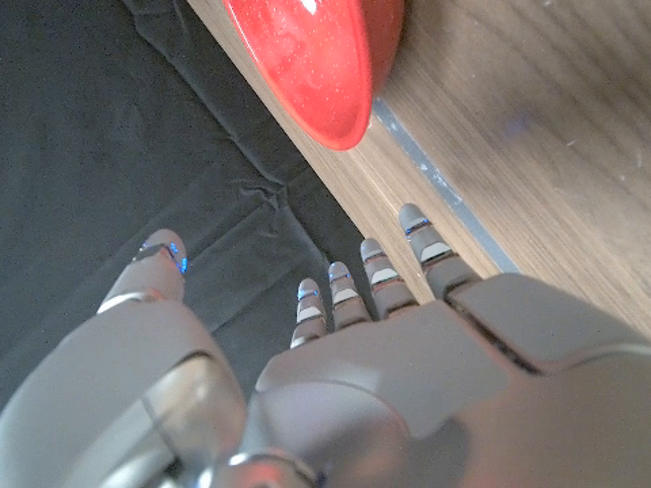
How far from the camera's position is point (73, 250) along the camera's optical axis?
0.461 meters

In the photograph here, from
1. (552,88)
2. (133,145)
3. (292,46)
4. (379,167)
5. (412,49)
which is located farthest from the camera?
(133,145)

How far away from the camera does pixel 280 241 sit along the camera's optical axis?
474 millimetres

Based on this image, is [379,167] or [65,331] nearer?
[379,167]

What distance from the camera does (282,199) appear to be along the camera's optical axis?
19.15 inches

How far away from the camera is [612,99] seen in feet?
0.384

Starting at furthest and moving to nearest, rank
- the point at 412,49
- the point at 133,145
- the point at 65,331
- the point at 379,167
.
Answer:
the point at 133,145, the point at 65,331, the point at 379,167, the point at 412,49

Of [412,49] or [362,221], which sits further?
[362,221]

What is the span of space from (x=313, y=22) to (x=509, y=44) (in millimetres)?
128

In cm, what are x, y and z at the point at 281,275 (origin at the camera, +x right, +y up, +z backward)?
(-7.0, -4.6, -46.6)

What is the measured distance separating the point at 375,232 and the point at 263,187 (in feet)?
0.631

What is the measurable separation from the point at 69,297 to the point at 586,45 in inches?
24.14

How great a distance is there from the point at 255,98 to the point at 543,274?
1.558 feet

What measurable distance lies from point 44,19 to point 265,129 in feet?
1.584

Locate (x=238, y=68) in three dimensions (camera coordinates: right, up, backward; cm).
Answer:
(-15.3, 27.9, -52.0)

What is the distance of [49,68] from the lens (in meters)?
0.525

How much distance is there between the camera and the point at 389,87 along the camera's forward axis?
0.216 m

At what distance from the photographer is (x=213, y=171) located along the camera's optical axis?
49.0 cm

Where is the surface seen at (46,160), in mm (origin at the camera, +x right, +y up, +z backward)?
(-479, 131, -489)

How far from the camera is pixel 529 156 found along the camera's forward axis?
158 mm

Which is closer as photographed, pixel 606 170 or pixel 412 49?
pixel 606 170

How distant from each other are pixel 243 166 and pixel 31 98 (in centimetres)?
41.0

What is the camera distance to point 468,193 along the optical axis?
0.214 m
